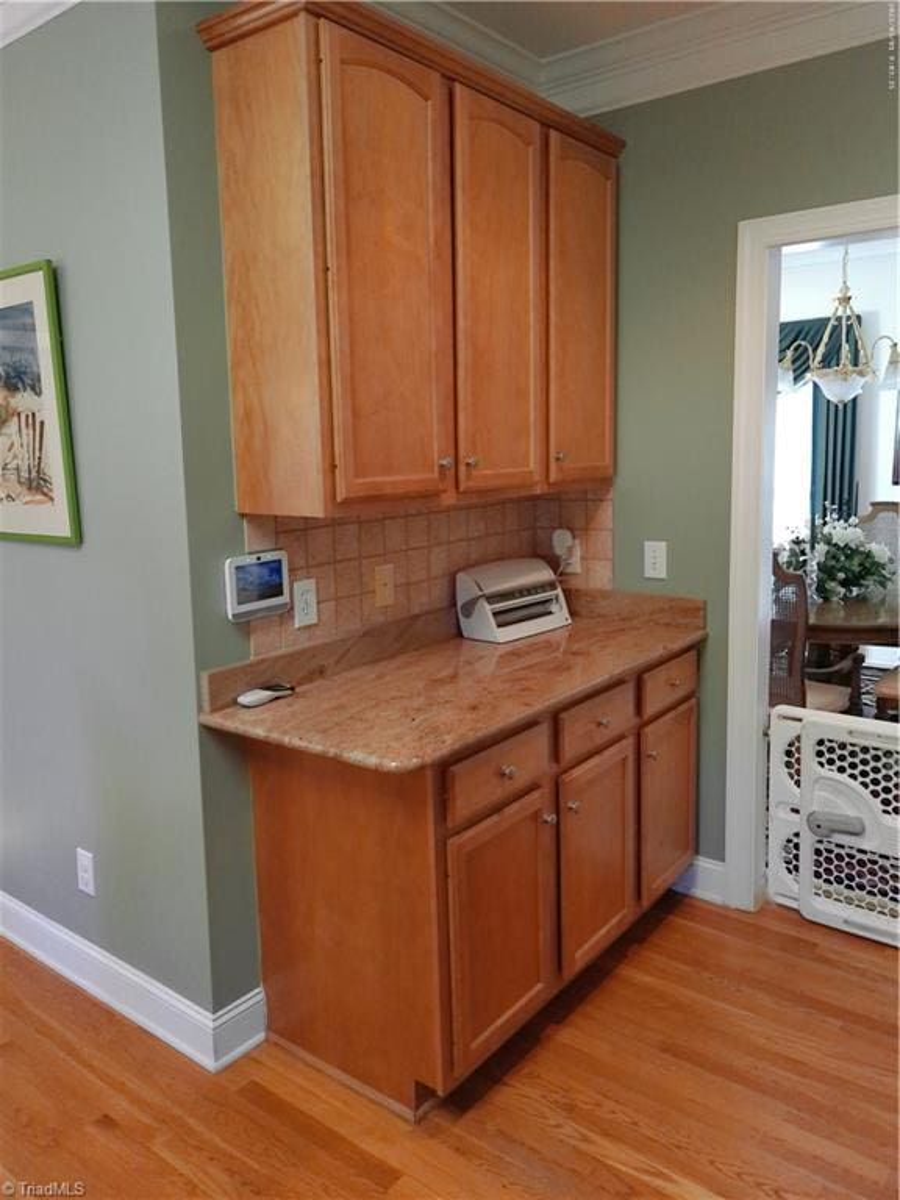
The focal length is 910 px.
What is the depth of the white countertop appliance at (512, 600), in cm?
288.5
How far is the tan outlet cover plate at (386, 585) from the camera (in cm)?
261.9
